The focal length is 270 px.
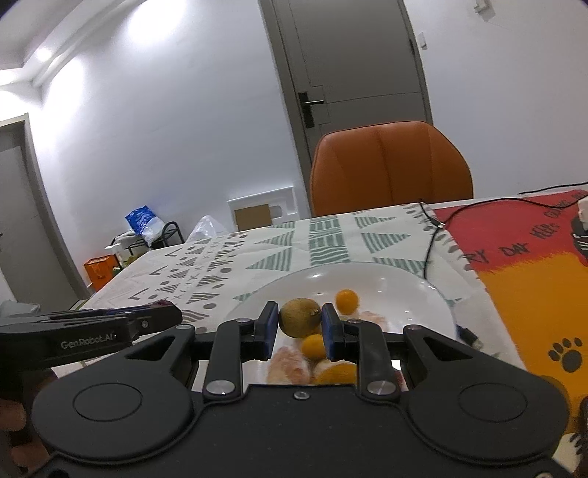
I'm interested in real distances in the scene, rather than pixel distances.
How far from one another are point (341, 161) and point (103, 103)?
6.848 feet

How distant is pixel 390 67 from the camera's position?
1371mm

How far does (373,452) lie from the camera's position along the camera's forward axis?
0.037 meters

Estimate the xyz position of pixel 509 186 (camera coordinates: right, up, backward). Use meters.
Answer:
(0.825, 0.223, -0.846)

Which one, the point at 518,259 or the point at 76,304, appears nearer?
the point at 518,259

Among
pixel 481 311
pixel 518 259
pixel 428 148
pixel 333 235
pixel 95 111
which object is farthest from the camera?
pixel 95 111

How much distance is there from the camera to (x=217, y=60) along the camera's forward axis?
1431mm

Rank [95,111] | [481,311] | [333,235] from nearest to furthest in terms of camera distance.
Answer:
[481,311], [333,235], [95,111]

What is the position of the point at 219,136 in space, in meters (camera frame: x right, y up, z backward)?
(-0.540, 0.698, -1.660)

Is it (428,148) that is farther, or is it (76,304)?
(76,304)

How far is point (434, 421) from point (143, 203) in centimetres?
228.7

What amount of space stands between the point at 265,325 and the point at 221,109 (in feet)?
5.912

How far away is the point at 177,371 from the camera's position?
0.217 feet

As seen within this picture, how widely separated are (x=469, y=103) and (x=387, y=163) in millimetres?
694

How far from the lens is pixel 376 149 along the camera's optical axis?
0.759 meters

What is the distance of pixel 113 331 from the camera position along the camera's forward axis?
0.404ft

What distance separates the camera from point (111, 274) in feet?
6.702

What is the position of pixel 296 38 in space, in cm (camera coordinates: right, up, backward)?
(-3.6, 126.0, -134.9)

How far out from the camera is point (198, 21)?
1302 millimetres

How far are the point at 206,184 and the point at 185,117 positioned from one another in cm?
50.2

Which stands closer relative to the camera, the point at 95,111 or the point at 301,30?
the point at 301,30

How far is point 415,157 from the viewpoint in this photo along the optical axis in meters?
0.735

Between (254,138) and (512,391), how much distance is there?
1.790 m
